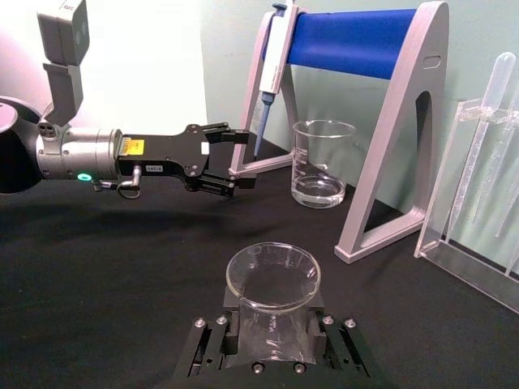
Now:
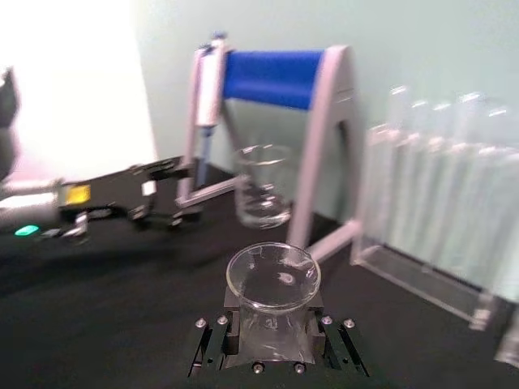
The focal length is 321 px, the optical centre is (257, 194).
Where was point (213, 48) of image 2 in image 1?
[284, 8]
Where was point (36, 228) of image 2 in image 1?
[94, 176]
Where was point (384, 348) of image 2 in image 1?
[447, 350]
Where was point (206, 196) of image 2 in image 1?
[258, 169]
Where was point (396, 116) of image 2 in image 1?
[495, 89]
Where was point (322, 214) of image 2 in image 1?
[382, 199]
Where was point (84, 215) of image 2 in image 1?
[138, 169]
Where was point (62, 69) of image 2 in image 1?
[128, 32]
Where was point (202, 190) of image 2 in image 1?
[254, 163]
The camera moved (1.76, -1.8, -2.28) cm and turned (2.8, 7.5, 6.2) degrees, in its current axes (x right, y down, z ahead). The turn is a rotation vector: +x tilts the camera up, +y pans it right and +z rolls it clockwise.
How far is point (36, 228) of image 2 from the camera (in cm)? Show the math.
In image 1: (94, 176)
Lens distortion: small
With the camera's turn undone = (94, 176) rotated by (-2.8, -7.5, -6.2) degrees = (37, 212)
Shift in y = 212 - 228 = -16 px
Pixels from centre = 212 - 194 = 18 px
Depth = (focal length · move down - pixels from centre · move ahead) / shift = (321 · (-1.8) - 18 · (-2.28)) / (-16) = (-577.8 - (-41.04)) / (-16) = -536.76 / (-16) = 33.5 cm
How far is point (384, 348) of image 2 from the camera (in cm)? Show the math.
In image 1: (447, 350)
Lens distortion: small
With the camera's turn undone = (447, 350) rotated by (-2.8, -7.5, -6.2) degrees = (413, 340)
Shift in x = 413 - 384 = 29 px
Pixels from centre = 413 - 257 = 156 px
Depth = (focal length · move right - pixels from centre · move ahead) / shift = (321 · 1.76 - 156 · (-2.28)) / 29 = (564.96 - (-355.68)) / 29 = 920.64 / 29 = 31.7 cm
